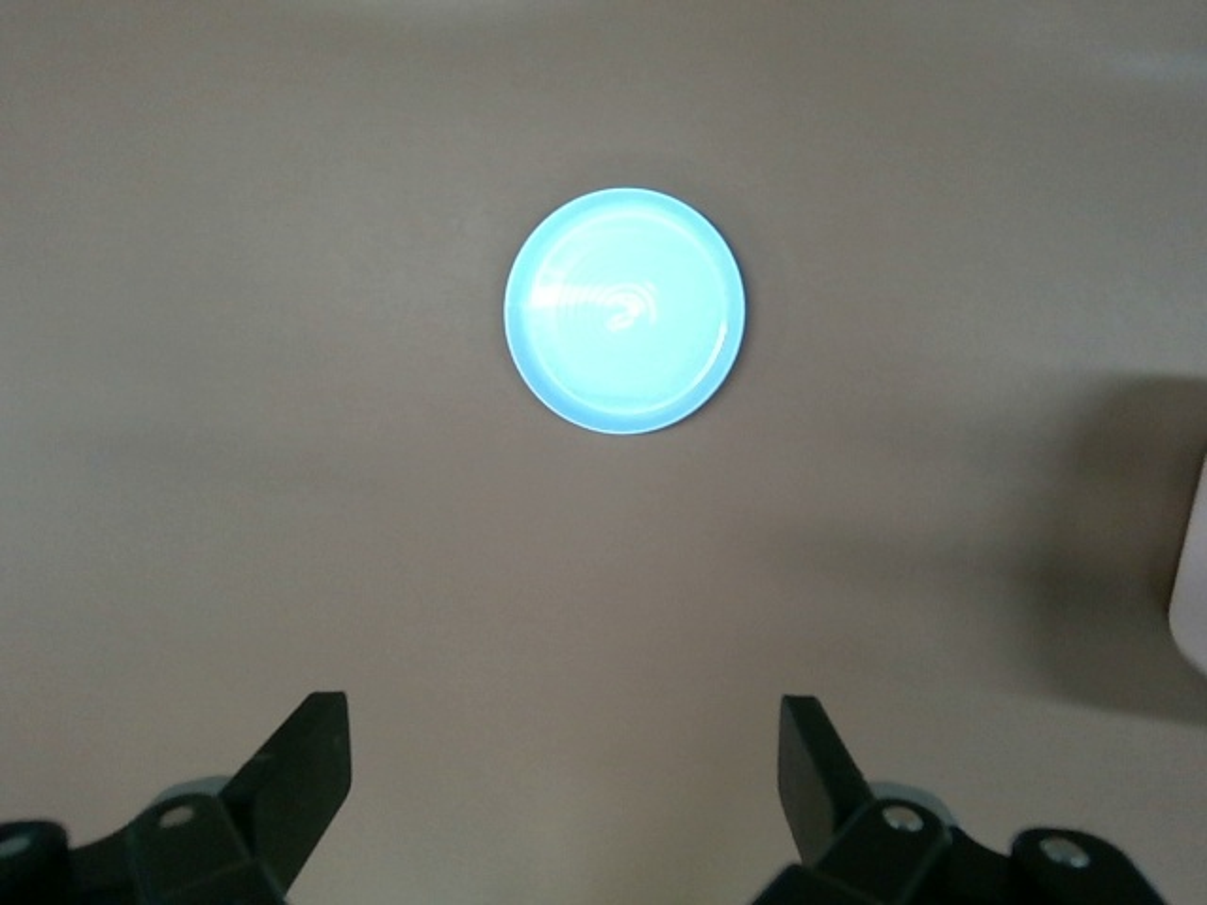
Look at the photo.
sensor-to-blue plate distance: 0.570 m.
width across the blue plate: 0.184 m.
